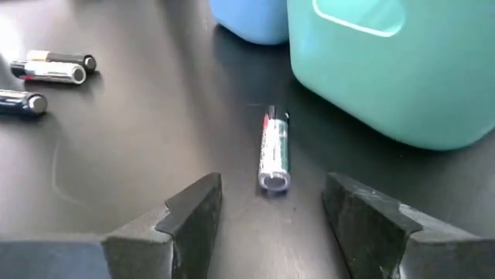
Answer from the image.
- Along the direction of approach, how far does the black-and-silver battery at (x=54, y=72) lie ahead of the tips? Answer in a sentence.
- Looking down the gripper's axis, the fingertips are behind the black-and-silver battery at (x=54, y=72) by 53 mm.
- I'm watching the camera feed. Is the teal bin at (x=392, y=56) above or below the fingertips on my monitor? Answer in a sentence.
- The teal bin at (x=392, y=56) appears above the fingertips in the photo.
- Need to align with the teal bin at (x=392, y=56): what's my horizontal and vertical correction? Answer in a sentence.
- Relative to where the gripper currently aims, the teal bin at (x=392, y=56) lies 37 mm to the right and 53 mm up.
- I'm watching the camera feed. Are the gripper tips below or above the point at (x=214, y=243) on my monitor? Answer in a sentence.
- In the shot, the gripper tips are above the point at (x=214, y=243).
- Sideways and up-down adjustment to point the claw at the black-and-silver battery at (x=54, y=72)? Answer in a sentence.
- Depth aside, aligning with the black-and-silver battery at (x=54, y=72) needs a move of 123 mm to the left and 43 mm up.
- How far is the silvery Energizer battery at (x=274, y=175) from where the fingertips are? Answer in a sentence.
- Measured from the fingertips, the silvery Energizer battery at (x=274, y=175) is 17 mm away.
